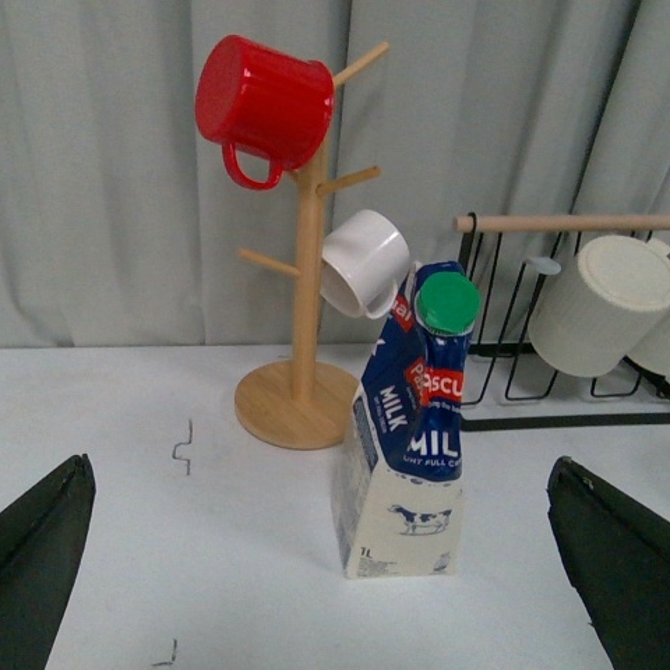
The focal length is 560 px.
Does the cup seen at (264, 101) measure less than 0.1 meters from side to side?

yes

